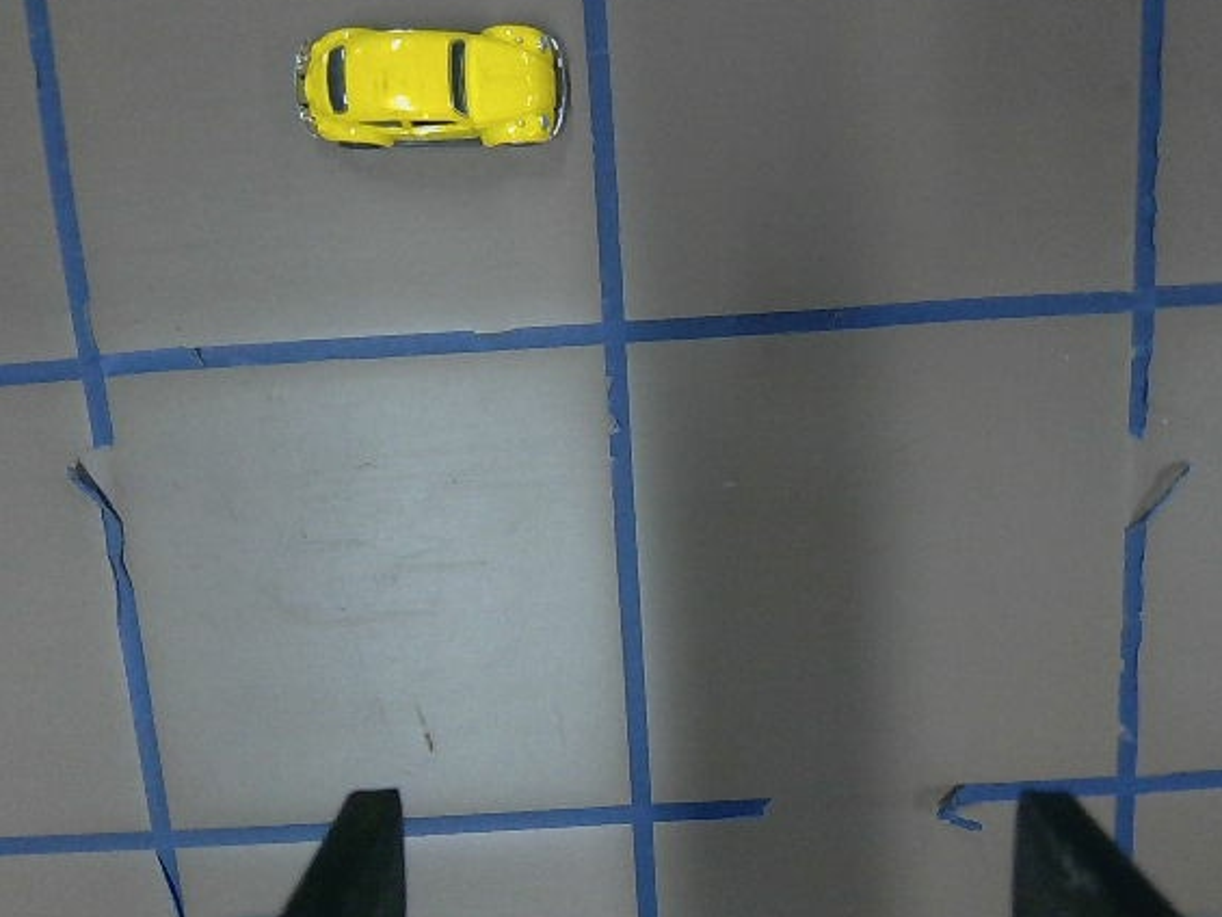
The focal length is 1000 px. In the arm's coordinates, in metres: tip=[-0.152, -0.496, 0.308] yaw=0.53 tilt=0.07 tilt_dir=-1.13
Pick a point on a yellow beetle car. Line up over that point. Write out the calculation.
Yellow beetle car: at (375, 89)
Where the gripper would land: (654, 463)
Gap right in the image ≈ -0.116 m
Gap up in the image ≈ 0.163 m
Image right, in the arm's axes = (cos(yaw), sin(yaw)) = (cos(0.53), sin(0.53)) = (0.863, 0.506)
Image up, in the arm's axes = (-sin(yaw), cos(yaw)) = (-0.506, 0.863)
Move = gap right × image right + gap up × image up = -0.116 × (0.863, 0.506) + 0.163 × (-0.506, 0.863) = (-0.183, 0.082) m
Goal = tip + move = (-0.152, -0.496) + (-0.183, 0.082) = (-0.335, -0.414) m
Distance to move = √((-0.183)² + 0.082²) = 0.201 m
Lined up before moving (within 0.02 m)? 0.201 ≥ 0.02, so no
